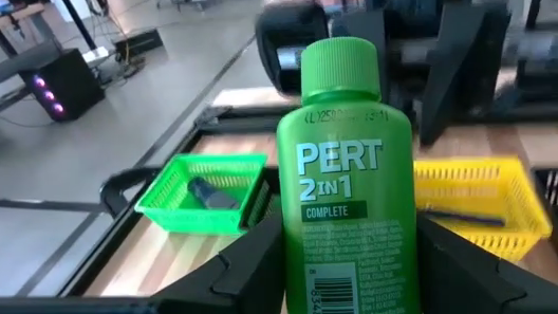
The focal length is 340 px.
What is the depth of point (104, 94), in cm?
334.9
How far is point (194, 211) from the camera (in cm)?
41.1
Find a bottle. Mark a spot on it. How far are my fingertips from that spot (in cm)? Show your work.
Where the fingertips would meet: at (348, 235), depth ~ 11.0 cm
Bottle: at (345, 209), depth ~ 8.2 cm
Forward = object depth - fingertip depth = 8.2 - 11.0 = -2.8 cm
Right of the fingertips ~ -0.3 cm
Down from the fingertips ~ -1.1 cm
Total distance = sqrt(forward**2 + right**2 + down**2) = sqrt((-2.8)**2 + (-0.3)**2 + (-1.1)**2) = 3.0 cm
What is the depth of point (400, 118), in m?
0.089
